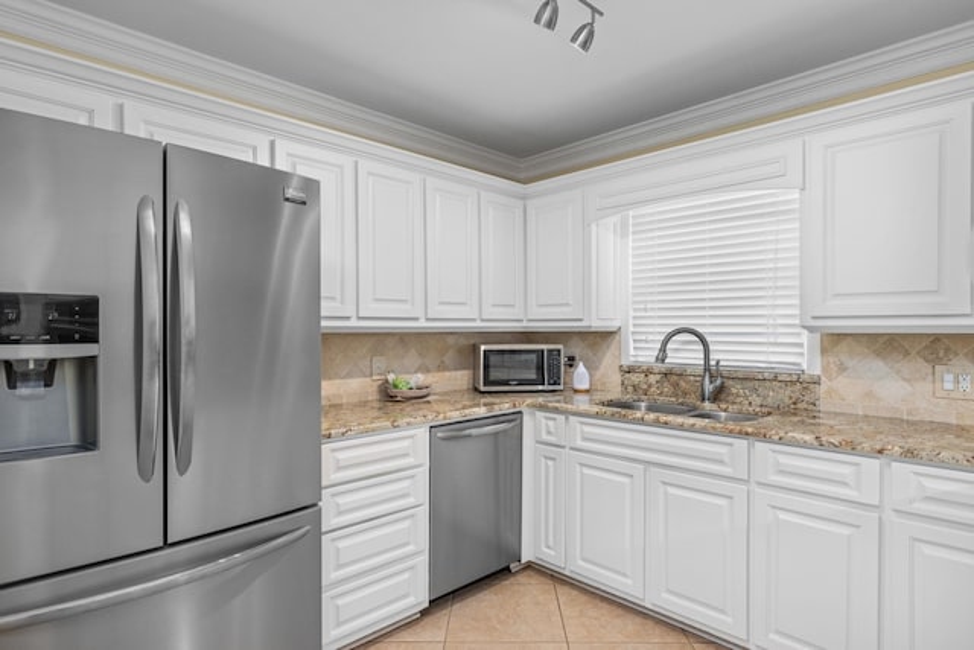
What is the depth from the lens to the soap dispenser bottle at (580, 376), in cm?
344.1
